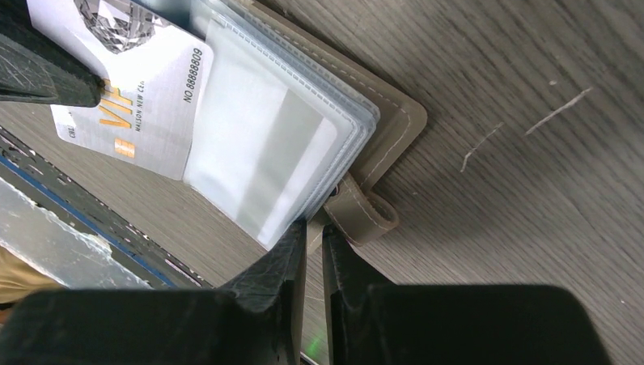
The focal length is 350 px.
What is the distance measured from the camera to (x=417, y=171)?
0.372ft

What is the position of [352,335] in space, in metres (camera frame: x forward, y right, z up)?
(0.050, 0.004, -0.022)

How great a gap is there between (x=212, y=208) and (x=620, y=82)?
0.176m

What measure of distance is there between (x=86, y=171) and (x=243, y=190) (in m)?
0.160

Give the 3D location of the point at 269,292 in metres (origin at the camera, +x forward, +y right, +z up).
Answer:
(0.075, -0.011, -0.024)

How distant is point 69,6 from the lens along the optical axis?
0.333 ft

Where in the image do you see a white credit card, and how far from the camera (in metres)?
(135,93), 0.124 metres

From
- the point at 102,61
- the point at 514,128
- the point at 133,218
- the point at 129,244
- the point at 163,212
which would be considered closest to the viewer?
the point at 514,128

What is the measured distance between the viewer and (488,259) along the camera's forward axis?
0.127 meters

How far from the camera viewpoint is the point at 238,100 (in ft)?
0.367

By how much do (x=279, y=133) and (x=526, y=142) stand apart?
0.230ft

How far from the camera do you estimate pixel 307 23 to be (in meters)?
0.096

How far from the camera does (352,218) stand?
5.00 inches

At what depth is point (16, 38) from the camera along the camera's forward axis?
10.3 centimetres

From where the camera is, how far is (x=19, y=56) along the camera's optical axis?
4.18 inches

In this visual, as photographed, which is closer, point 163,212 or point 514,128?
point 514,128

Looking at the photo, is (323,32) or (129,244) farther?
(129,244)

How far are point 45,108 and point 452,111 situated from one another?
0.221 meters
